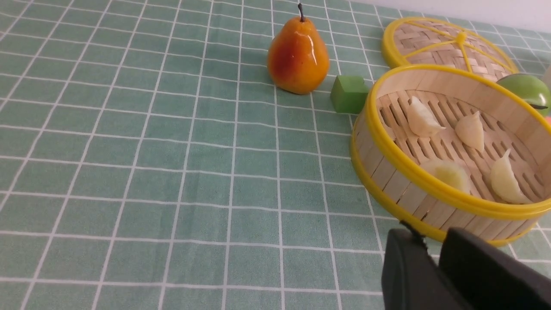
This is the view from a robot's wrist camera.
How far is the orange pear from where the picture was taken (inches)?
18.2 in or so.

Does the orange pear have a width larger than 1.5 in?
yep

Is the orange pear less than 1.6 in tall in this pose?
nope

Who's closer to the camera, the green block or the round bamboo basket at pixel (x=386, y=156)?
The round bamboo basket sits closer.

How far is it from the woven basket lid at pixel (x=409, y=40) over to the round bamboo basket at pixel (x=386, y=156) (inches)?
That's roughly 12.8 in.

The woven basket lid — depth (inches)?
Approximately 24.4 in.

